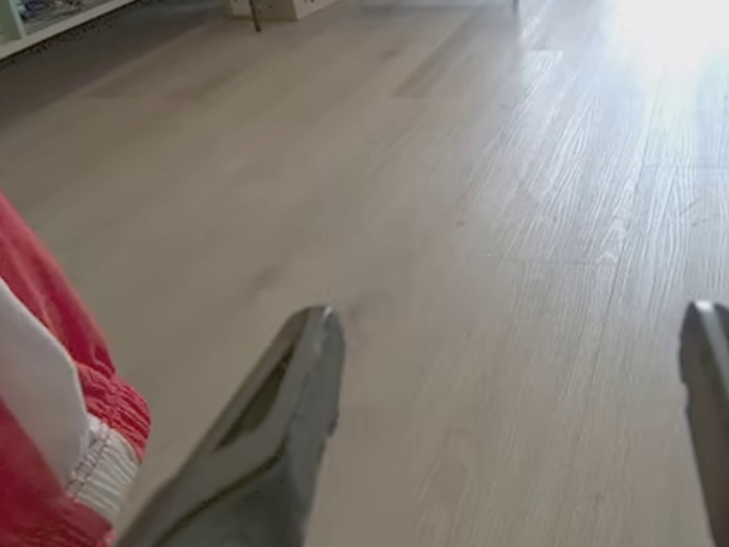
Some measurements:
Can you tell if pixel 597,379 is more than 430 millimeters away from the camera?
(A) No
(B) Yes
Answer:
(B) Yes
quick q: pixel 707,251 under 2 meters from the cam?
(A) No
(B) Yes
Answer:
(B) Yes
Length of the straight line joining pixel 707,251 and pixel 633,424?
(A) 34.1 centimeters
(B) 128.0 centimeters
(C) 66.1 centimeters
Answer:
(A) 34.1 centimeters
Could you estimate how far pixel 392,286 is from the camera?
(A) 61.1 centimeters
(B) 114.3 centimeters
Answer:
(B) 114.3 centimeters
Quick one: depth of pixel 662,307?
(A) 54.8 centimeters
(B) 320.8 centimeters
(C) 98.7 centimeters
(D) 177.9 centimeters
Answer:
(C) 98.7 centimeters
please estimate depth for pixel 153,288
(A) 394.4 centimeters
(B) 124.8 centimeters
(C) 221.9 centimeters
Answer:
(B) 124.8 centimeters
